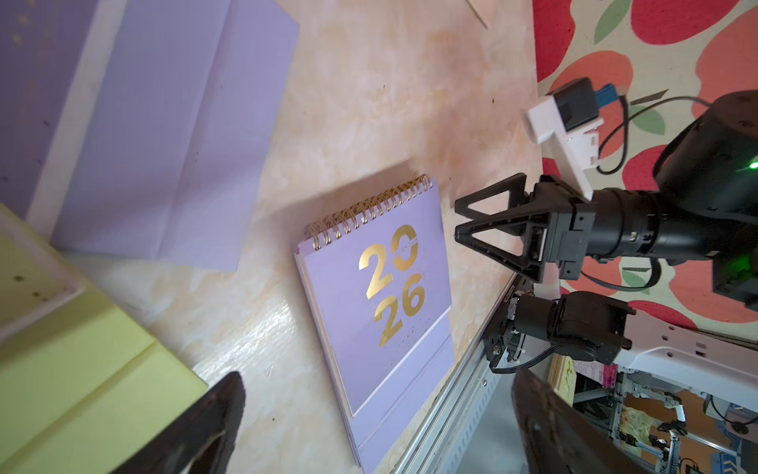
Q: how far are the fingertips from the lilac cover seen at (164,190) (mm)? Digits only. 131
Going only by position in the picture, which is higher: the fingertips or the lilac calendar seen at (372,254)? the lilac calendar seen at (372,254)
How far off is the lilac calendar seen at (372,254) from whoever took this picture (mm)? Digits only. 200
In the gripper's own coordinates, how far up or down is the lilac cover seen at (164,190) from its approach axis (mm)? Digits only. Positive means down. -46
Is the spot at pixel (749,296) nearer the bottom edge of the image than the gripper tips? no
